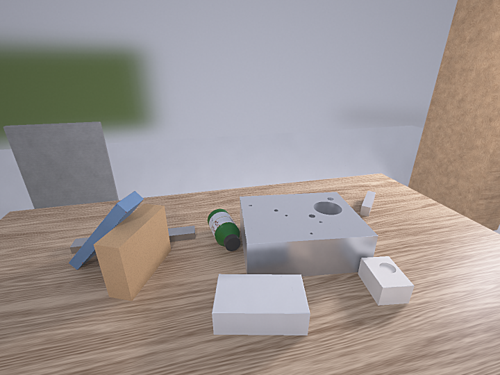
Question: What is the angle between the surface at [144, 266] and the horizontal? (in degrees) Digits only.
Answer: 90

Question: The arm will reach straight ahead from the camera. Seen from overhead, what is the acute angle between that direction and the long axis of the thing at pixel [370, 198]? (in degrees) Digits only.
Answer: 30

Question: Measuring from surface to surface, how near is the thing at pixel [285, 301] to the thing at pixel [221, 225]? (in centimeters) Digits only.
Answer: 9.1

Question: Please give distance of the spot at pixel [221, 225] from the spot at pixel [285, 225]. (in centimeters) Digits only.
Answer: 12.8

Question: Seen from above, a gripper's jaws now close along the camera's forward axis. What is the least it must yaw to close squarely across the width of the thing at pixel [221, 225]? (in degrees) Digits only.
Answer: 68

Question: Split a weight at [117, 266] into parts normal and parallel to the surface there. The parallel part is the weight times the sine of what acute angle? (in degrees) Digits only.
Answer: 90

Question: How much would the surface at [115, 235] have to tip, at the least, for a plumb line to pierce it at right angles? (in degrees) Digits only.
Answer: 0

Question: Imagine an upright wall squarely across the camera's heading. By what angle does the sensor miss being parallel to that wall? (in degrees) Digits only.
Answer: 24

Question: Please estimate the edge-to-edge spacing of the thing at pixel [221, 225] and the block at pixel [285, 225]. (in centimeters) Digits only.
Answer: 0.5

